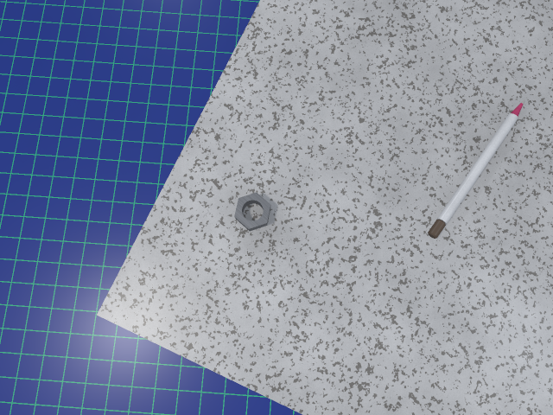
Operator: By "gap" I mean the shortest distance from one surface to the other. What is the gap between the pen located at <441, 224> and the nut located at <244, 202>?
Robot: ~12.6cm
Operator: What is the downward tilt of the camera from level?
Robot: ~79 deg
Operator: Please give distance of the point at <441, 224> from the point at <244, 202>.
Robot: ~15.5cm
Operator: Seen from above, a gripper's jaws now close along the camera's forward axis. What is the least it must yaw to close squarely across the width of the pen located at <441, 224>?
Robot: ~53 deg
